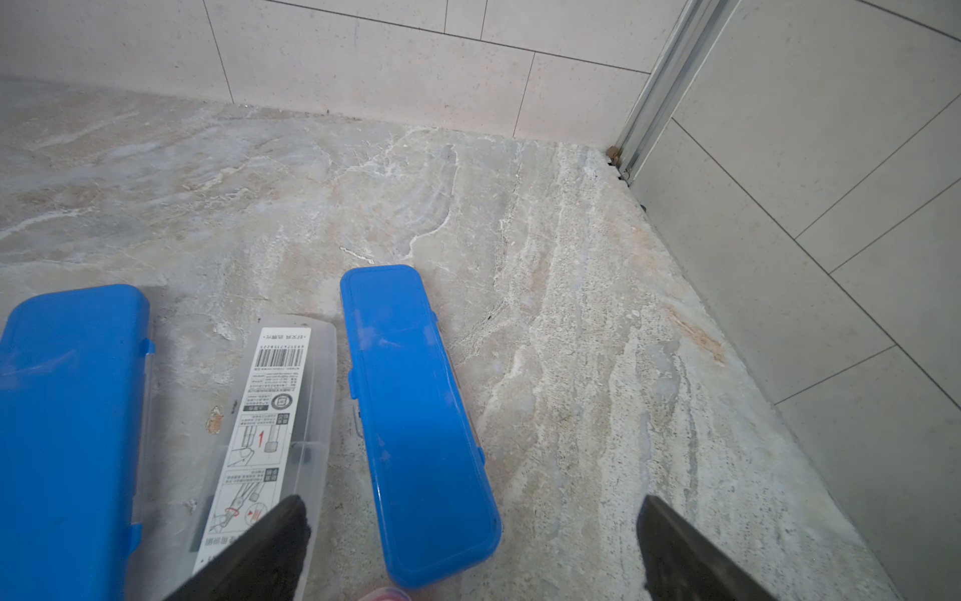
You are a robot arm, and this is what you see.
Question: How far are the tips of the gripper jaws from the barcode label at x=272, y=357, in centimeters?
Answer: 12.9

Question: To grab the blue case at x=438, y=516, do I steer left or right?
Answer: left

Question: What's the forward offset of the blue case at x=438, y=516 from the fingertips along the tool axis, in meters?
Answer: 0.033

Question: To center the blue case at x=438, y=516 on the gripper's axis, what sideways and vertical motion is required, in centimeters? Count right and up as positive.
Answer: -1.3, -5.1

